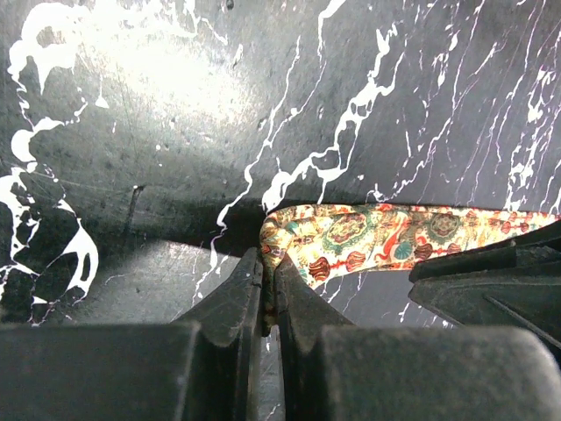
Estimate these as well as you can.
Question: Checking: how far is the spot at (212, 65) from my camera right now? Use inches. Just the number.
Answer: 5.8

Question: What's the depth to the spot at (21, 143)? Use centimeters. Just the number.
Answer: 11.9

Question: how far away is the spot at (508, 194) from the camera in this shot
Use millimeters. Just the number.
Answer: 327

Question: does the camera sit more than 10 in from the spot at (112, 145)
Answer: no

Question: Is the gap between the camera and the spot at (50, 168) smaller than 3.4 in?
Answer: no

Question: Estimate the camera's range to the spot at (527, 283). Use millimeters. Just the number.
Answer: 178

